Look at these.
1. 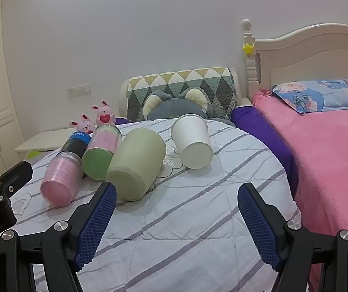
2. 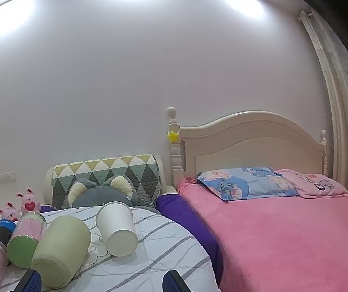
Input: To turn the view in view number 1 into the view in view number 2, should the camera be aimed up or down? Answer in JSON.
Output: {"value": "up"}
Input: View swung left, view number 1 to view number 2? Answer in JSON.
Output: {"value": "no"}
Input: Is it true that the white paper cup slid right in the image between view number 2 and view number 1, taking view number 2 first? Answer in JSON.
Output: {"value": "yes"}
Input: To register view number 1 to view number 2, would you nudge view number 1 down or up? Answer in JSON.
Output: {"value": "down"}
